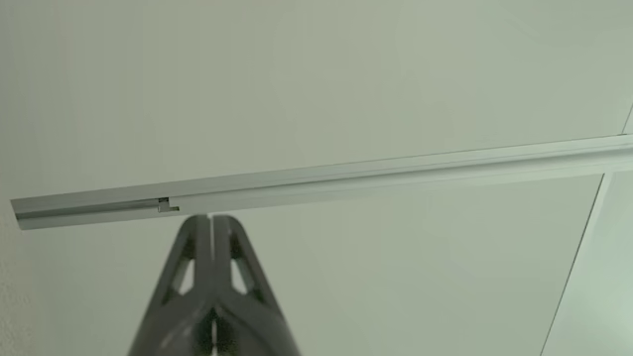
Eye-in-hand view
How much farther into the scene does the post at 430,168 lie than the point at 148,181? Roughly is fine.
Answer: The post at 430,168 sits 11 cm further back.
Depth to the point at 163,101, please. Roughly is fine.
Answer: About 67 cm.
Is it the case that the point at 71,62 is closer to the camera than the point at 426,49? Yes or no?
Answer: Yes.
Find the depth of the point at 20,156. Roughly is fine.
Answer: I'd estimate 64 cm.
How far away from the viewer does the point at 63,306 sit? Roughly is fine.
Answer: 80 cm, roughly.
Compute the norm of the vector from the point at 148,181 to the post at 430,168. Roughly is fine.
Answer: About 45 cm apart.
